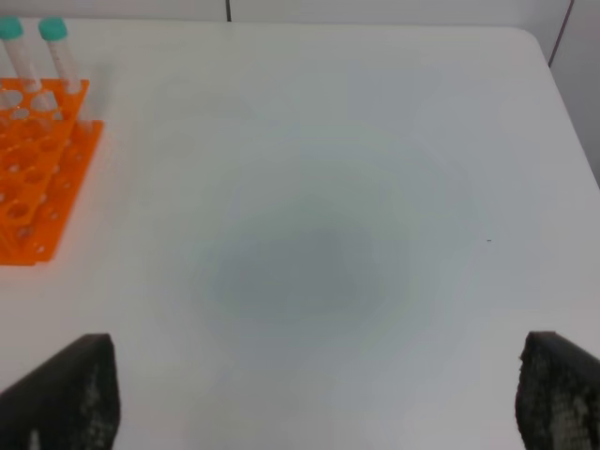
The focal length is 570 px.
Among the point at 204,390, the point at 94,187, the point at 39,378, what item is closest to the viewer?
the point at 39,378

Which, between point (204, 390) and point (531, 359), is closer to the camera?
point (531, 359)

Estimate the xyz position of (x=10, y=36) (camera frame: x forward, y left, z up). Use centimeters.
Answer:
(44.2, 22.3, 14.6)

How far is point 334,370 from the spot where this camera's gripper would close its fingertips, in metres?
0.25

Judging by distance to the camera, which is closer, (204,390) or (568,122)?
(204,390)

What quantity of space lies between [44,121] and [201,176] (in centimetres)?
12.9

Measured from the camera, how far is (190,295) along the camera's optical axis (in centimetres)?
40.2

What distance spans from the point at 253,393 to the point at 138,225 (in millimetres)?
171

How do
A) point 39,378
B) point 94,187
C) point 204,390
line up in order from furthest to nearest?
point 94,187 > point 204,390 > point 39,378

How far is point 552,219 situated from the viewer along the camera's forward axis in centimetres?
45.6

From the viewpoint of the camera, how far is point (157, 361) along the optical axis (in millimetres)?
367

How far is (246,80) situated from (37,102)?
20.2cm

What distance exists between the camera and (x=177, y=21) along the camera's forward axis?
0.66 meters

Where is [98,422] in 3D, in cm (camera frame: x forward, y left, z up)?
(11.0, 3.9, -3.7)

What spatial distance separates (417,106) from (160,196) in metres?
0.26

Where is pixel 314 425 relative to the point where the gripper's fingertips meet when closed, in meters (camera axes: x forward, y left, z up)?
(0.218, -0.005, -0.088)

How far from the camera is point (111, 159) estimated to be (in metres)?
0.50

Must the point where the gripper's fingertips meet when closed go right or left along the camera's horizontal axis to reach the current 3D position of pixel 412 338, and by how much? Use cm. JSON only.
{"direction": "right", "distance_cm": 7.1}

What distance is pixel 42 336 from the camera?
37.9cm

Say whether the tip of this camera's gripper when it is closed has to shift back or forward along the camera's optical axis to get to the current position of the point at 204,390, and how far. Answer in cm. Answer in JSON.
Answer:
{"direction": "forward", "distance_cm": 23.3}

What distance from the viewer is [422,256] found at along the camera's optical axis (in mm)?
429

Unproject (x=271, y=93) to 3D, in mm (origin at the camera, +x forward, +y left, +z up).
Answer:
(570, 30, 132)

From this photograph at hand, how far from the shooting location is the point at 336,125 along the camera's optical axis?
1.763 feet

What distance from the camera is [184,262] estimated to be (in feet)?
1.39

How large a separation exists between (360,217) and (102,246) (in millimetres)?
199

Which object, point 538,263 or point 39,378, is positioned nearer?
point 39,378

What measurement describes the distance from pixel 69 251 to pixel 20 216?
1.65 inches
